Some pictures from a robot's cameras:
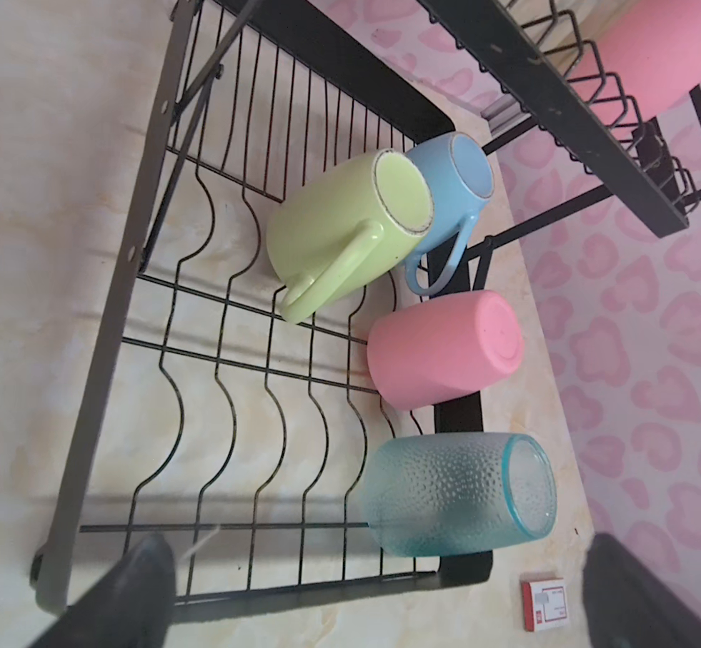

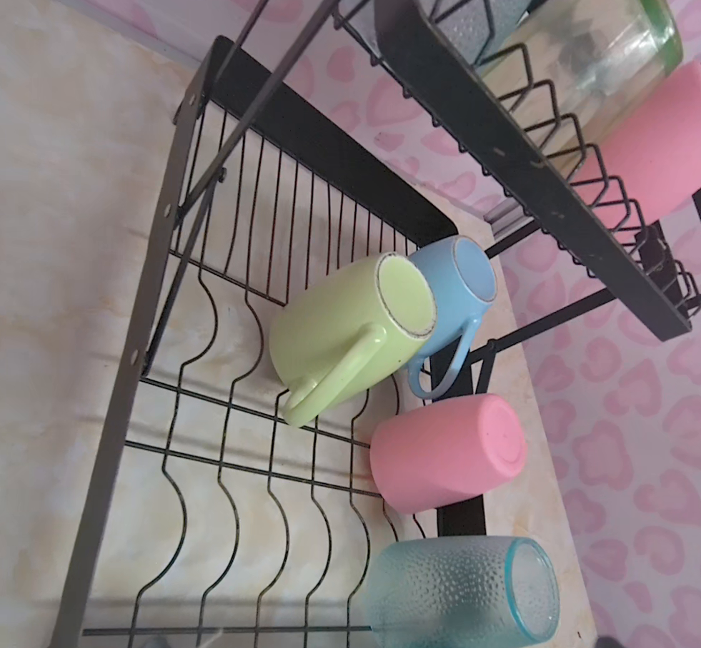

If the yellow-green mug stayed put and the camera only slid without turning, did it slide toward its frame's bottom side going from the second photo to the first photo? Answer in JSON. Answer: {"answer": "yes"}
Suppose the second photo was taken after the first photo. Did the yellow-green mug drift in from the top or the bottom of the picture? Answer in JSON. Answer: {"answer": "the top"}
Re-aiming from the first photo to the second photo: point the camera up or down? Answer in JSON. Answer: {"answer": "up"}
